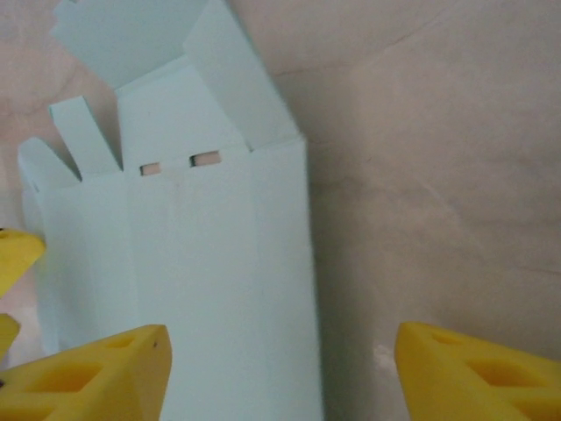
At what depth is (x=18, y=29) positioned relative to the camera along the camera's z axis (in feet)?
0.913

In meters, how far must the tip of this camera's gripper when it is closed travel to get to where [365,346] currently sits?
0.039

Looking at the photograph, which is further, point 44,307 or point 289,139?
point 44,307

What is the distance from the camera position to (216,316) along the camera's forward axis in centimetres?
16.0

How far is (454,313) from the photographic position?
9.8cm

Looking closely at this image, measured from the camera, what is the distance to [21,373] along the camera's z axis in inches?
2.66

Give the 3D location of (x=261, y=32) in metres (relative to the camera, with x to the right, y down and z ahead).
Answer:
(-0.006, -0.068, 0.130)

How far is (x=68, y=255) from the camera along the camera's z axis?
0.852 ft

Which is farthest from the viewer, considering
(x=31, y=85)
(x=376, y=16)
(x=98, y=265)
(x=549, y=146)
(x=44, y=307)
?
(x=44, y=307)

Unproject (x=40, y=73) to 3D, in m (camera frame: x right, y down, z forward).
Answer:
(-0.180, -0.106, 0.261)

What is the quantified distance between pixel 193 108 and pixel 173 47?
29 mm

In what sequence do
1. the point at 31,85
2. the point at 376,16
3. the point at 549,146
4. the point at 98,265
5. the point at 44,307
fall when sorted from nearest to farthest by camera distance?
the point at 549,146, the point at 376,16, the point at 98,265, the point at 31,85, the point at 44,307

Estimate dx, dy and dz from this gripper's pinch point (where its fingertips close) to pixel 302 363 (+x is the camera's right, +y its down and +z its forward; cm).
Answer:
(0.9, 2.4, 4.0)

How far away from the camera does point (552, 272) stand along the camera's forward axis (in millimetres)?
83

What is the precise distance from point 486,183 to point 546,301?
0.106 ft

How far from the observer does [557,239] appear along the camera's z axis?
8.2cm

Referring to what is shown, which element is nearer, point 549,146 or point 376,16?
point 549,146

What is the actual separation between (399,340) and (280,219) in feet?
0.193

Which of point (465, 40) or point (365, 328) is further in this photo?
point (365, 328)

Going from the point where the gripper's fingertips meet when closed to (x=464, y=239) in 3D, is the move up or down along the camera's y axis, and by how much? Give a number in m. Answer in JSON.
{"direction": "up", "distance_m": 0.028}

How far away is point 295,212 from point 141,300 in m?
0.125

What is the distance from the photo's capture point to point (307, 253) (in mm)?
125

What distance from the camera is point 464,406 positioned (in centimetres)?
6.1

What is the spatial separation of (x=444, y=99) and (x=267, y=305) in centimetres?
9.6

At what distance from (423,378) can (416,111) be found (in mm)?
70

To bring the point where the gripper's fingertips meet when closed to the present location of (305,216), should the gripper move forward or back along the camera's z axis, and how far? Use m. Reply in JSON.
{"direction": "forward", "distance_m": 0.031}

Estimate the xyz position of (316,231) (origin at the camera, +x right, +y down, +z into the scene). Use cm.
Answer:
(1.4, 0.7, 12.4)
